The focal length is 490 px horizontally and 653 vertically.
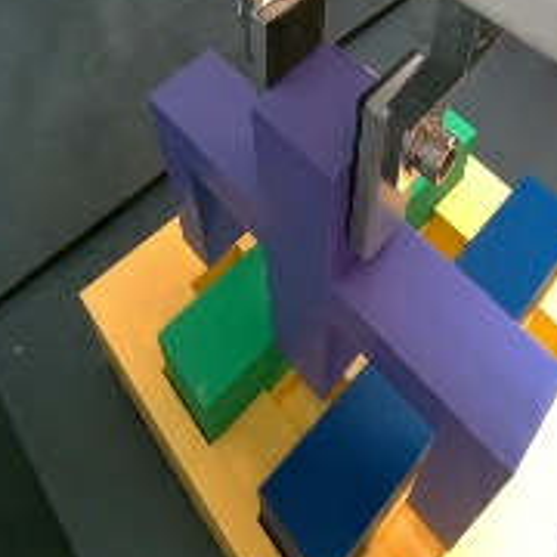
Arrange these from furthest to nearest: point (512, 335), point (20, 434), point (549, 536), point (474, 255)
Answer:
point (20, 434) → point (474, 255) → point (549, 536) → point (512, 335)

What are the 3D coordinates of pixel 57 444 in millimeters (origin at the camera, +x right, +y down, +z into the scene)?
(-127, 71, 282)

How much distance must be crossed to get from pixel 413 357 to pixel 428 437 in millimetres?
74

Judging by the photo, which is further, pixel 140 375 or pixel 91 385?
pixel 91 385

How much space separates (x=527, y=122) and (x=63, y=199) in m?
0.375

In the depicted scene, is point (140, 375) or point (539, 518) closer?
point (539, 518)

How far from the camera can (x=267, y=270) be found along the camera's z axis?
0.176m

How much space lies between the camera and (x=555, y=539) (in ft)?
0.670

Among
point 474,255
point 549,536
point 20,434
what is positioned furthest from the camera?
point 20,434

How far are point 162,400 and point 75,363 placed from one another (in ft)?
0.322

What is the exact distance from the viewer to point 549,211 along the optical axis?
25.3 cm

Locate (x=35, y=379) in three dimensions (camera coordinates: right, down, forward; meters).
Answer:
(-0.148, 0.046, 0.300)

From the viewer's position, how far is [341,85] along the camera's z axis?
135mm

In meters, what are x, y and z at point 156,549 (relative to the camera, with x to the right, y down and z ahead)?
(-0.064, 0.106, 0.254)

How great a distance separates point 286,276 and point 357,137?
0.192ft

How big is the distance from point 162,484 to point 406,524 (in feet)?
0.433

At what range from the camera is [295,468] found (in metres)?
0.191

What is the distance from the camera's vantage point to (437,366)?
0.434 feet

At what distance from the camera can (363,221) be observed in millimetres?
127

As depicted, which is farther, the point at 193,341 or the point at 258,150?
the point at 193,341

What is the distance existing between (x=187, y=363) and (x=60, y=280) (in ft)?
0.553

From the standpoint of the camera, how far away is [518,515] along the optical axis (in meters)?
0.209

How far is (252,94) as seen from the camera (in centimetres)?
18.5
